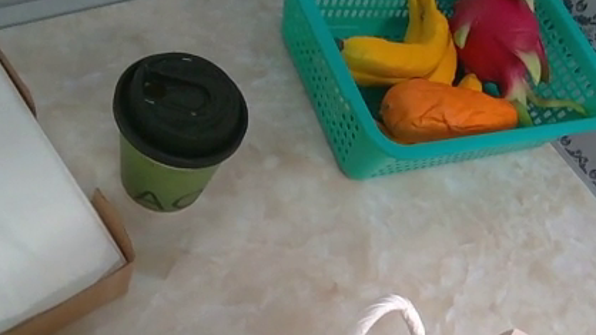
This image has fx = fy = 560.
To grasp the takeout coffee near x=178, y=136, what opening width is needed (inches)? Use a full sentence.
A gripper closing on the takeout coffee near x=178, y=136 needs an opening of about 3.2 inches.

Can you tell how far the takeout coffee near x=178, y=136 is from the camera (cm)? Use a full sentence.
Relative to the camera, the takeout coffee near x=178, y=136 sits at a depth of 35.3 centimeters.

